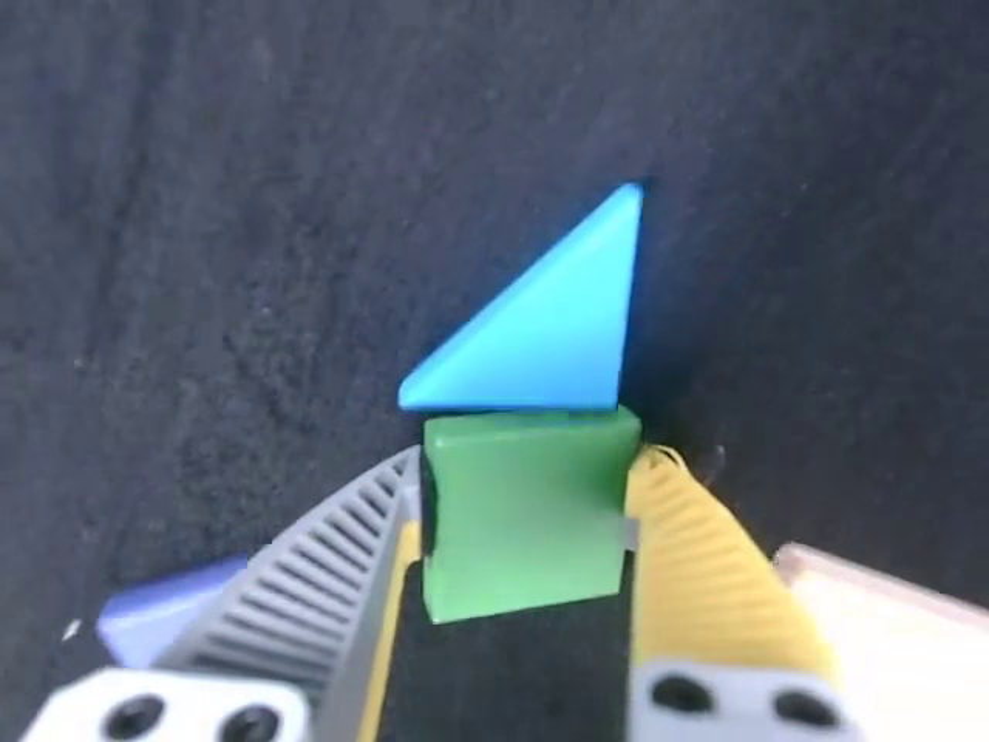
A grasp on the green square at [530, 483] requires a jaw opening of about 3.0 centimeters.
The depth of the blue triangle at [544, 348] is 10.3 centimeters.
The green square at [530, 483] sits 10.9 centimeters from the camera.
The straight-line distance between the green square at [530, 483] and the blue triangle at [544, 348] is 2.2 centimeters.
